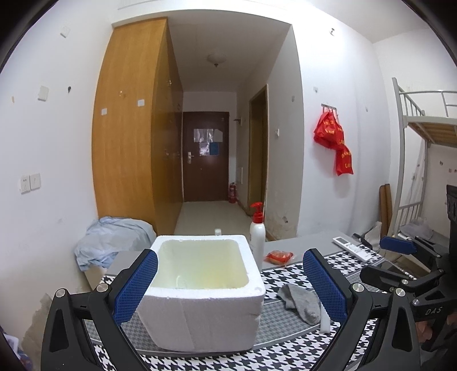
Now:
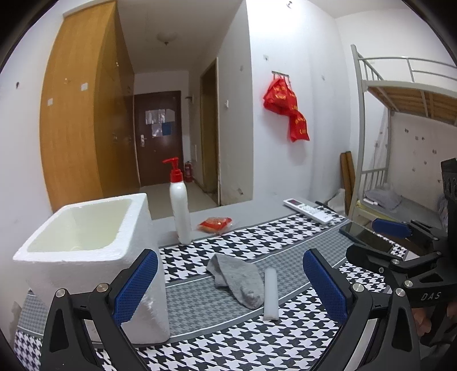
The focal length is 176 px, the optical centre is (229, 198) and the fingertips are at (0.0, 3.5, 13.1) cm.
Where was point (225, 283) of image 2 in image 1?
[294, 306]
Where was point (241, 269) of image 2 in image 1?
[305, 296]
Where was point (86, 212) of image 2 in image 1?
[187, 247]
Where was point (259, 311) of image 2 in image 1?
[317, 327]
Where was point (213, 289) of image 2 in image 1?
[283, 310]
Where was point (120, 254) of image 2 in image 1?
[261, 291]
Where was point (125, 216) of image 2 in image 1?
[243, 260]
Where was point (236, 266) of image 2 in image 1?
[301, 293]
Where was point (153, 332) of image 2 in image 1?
[247, 342]
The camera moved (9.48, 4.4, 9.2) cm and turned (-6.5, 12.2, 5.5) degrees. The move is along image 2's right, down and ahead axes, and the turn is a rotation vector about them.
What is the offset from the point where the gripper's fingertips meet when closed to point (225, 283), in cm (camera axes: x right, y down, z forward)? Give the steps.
In image 1: (294, 306)
Lens distortion: too large to triangulate
Estimated depth ≈ 26.8 cm
Right of the camera ≈ -0.7 cm
Down from the camera ≈ 14.0 cm
Offset = (right, down, depth) − fingertips = (-0.7, 14.0, 26.8) − (0.0, 3.5, 13.1) = (-0.7, 10.5, 13.7) cm
Is that point where the fingertips would close? no
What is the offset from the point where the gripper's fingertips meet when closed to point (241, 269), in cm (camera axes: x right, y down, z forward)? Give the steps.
In image 1: (305, 296)
Lens distortion: too large to triangulate
Estimated depth ≈ 29.8 cm
Right of the camera ≈ 2.1 cm
Down from the camera ≈ 12.7 cm
Offset = (right, down, depth) − fingertips = (2.1, 12.7, 29.8) − (0.0, 3.5, 13.1) = (2.1, 9.2, 16.7) cm
Is that point where the fingertips would close? no
